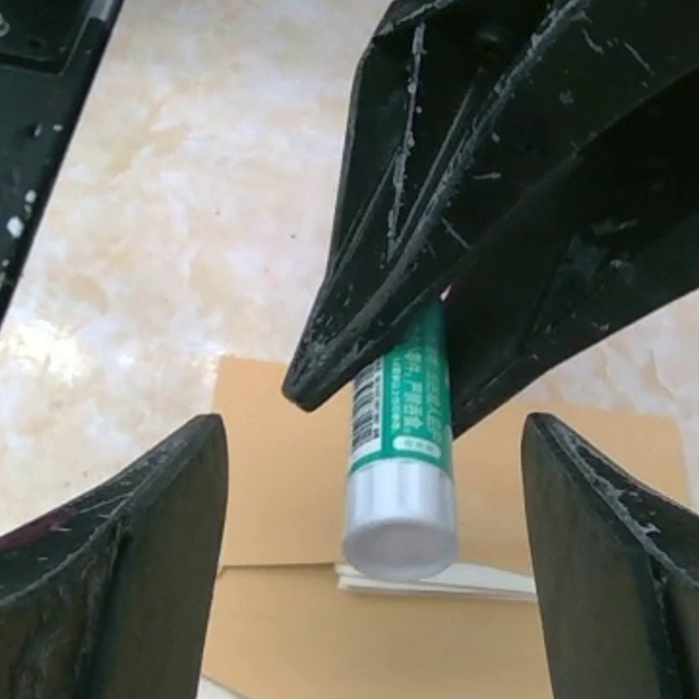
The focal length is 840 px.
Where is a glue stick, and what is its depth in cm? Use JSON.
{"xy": [399, 547], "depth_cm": 13.9}
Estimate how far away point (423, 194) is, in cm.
15.7
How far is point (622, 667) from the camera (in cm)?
8.9
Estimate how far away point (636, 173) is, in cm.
15.3
